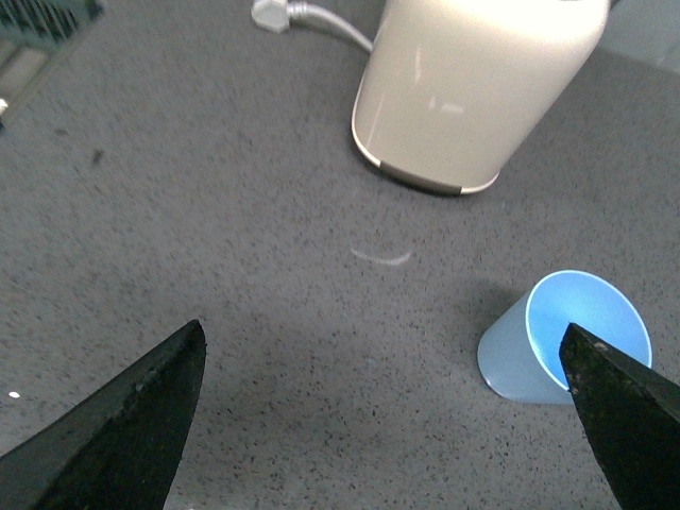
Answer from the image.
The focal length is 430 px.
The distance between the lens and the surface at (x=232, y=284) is 12.0 in.
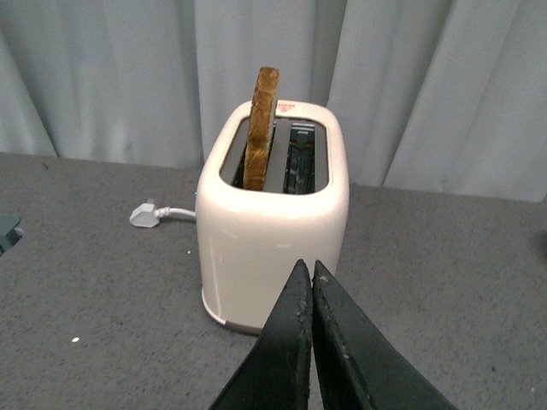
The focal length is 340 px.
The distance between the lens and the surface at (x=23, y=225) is 18.3 in.
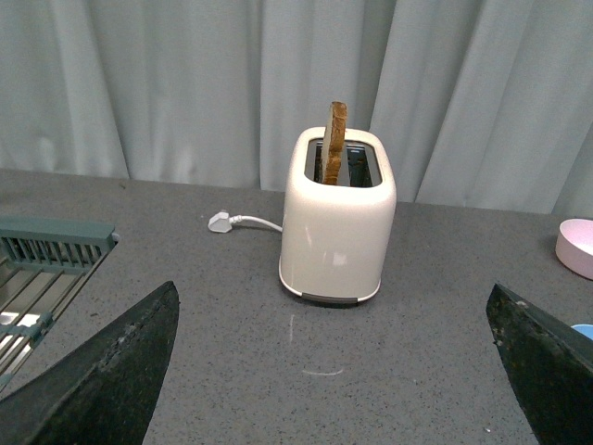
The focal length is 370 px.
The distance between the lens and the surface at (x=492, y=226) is 26.4 in.
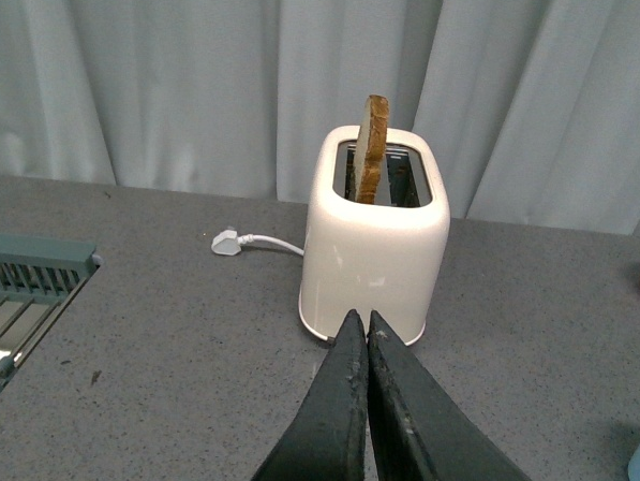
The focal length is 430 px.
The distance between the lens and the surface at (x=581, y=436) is 15.0 in.
